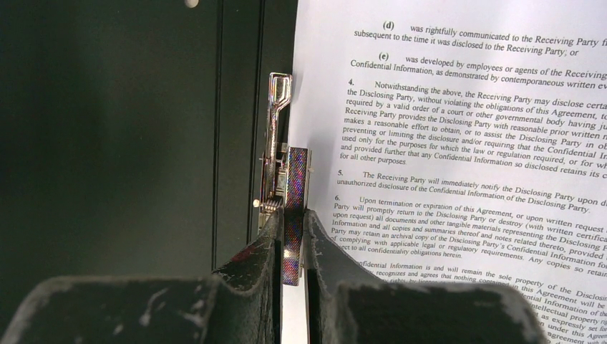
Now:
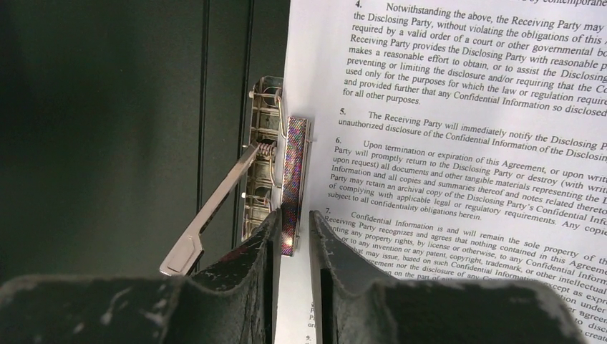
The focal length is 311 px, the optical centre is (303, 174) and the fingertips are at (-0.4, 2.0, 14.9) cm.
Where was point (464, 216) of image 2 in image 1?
[448, 255]
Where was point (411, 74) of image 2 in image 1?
[398, 139]
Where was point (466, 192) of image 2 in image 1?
[448, 235]
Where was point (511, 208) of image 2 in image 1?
[486, 247]
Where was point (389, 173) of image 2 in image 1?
[383, 223]
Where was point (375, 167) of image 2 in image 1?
[370, 219]
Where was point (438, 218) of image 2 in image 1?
[426, 259]
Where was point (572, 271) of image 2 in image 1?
[539, 298]
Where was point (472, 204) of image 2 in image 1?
[454, 245]
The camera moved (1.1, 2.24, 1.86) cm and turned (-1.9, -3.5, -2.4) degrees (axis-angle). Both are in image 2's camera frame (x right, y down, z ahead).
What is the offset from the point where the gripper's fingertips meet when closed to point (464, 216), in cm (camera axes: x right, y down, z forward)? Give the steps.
In image 1: (448, 255)
Lens distortion: small
Corrected for the turn = (448, 255) rotated by (1.9, 3.5, 2.4) degrees = (467, 253)
Shift in y = 253 - 216 = 37 px
Pixels from centre = 253 - 174 = 79 px
Depth = (focal length * move down - pixels from centre * move ahead) / shift = (311 * 2.24 - 79 * 1.86) / 37 = (696.64 - 146.94) / 37 = 549.7 / 37 = 14.9 cm
Right of the camera = (x - centre x) * depth / focal length = (464 - 303) * 14.9 / 311 = 7.7 cm
Down from the camera = (y - centre y) * depth / focal length = (216 - 174) * 14.9 / 311 = 2.0 cm
Offset = (right, down, depth) - fingertips = (7.7, 2.0, 14.9) - (-0.4, 2.0, 14.9) = (8.1, 0.0, 0.0) cm
Would the fingertips close on that exact spot? no
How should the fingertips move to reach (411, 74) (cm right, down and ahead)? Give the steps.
In image 1: (398, 139)
Lens distortion: small
Corrected for the turn = (398, 139) rotated by (1.9, 3.5, 2.4) degrees = (421, 132)
Shift in y = 132 - 74 = 58 px
Pixels from centre = 132 - 174 = -42 px
Depth = (focal length * move down - pixels from centre * move ahead) / shift = (311 * 2.24 - (-42) * 1.86) / 58 = (696.64 - (-78.12)) / 58 = 774.76 / 58 = 13.4 cm
Right of the camera = (x - centre x) * depth / focal length = (411 - 303) * 13.4 / 311 = 4.7 cm
Down from the camera = (y - centre y) * depth / focal length = (74 - 174) * 13.4 / 311 = -4.3 cm
Offset = (right, down, depth) - fingertips = (4.7, -4.3, 13.4) - (-0.4, 2.0, 14.9) = (5.1, -6.3, -1.5) cm
Would the fingertips close on that exact spot? no
